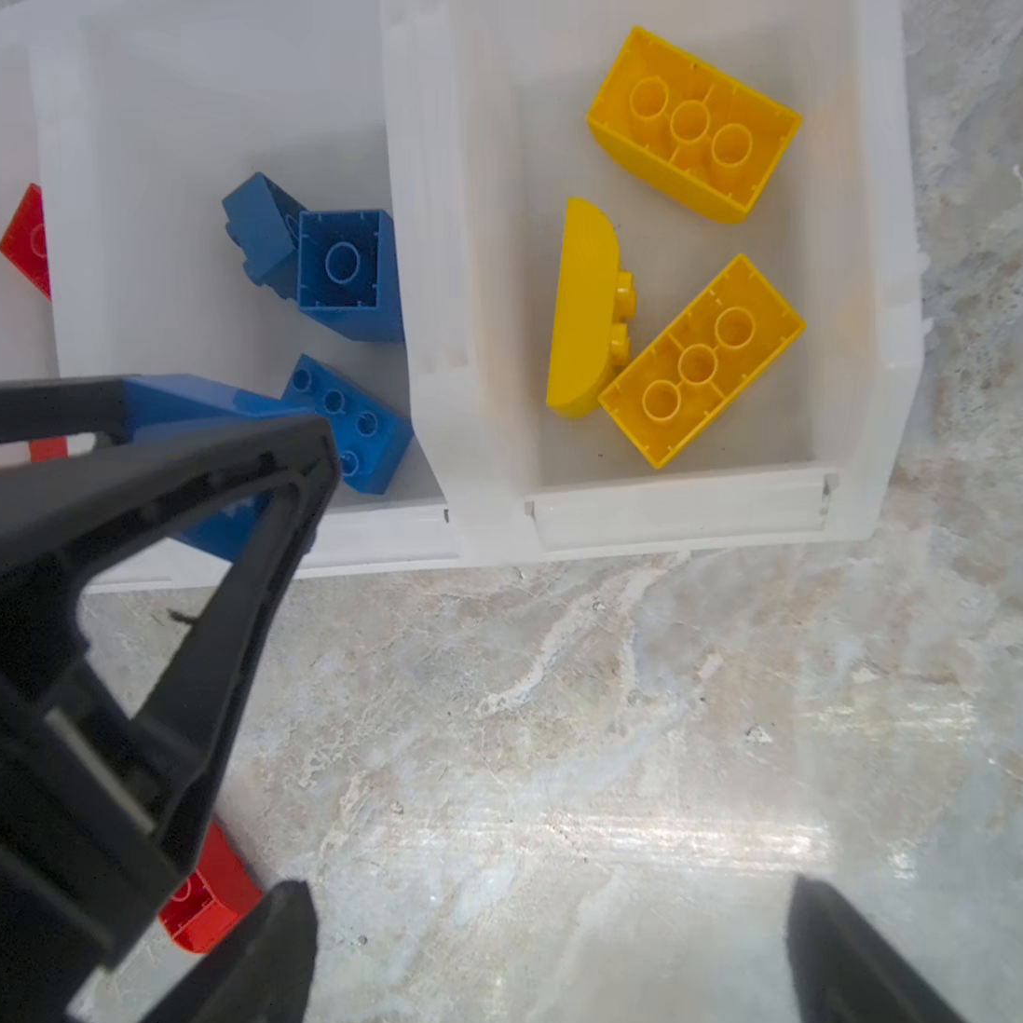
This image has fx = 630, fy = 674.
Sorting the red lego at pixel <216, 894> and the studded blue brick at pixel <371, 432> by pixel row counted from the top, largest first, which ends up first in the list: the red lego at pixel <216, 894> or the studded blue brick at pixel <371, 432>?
the red lego
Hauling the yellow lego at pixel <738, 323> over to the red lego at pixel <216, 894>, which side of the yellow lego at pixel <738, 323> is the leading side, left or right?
left
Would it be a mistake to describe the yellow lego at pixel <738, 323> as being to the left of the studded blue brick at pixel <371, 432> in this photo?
yes
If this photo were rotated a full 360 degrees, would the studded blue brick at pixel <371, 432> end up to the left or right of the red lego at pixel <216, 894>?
right
